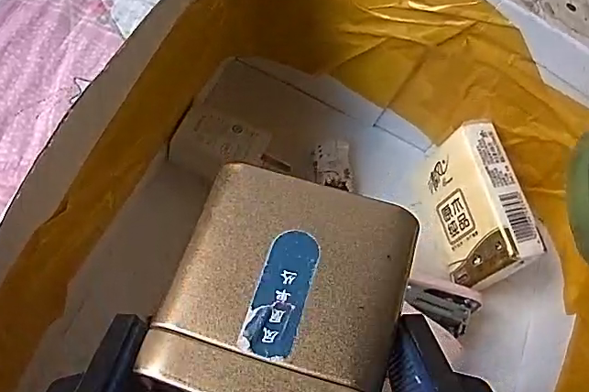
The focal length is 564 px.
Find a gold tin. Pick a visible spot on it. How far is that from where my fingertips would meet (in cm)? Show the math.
Where the fingertips would meet: at (266, 326), depth ≈ 13.1 cm
Gold tin: at (278, 301), depth ≈ 10.7 cm
Forward = object depth - fingertip depth = 10.7 - 13.1 = -2.4 cm
Right of the fingertips ≈ 0.2 cm
Down from the fingertips ≈ -1.1 cm
Straight-line distance = √(forward² + right² + down²) = √((-2.4)² + 0.2² + (-1.1)²) = 2.6 cm
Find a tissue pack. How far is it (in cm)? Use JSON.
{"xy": [485, 202], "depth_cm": 25.7}
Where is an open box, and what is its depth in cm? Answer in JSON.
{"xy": [123, 70], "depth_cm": 17.1}
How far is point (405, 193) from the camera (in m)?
0.306
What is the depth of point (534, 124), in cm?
26.9
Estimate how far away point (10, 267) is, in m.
0.152
